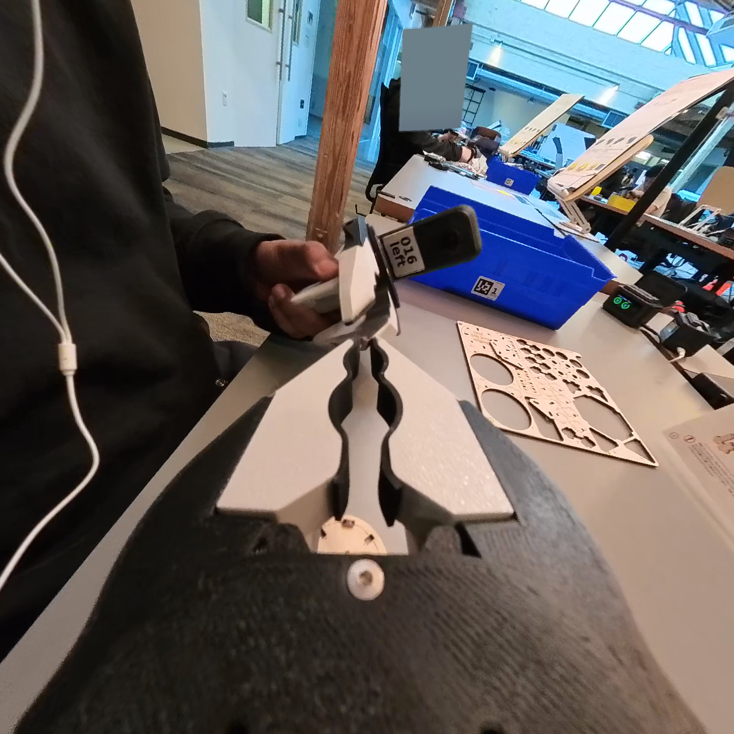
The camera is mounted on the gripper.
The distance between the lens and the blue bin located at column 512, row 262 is 43.0 cm.
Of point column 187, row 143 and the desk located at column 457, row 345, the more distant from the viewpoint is point column 187, row 143.
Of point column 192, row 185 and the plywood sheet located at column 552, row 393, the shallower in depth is the plywood sheet located at column 552, row 393.
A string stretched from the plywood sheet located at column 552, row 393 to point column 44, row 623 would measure 41.7 cm.
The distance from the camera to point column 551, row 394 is 34.7 cm.
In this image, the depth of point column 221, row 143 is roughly 357.0 cm.
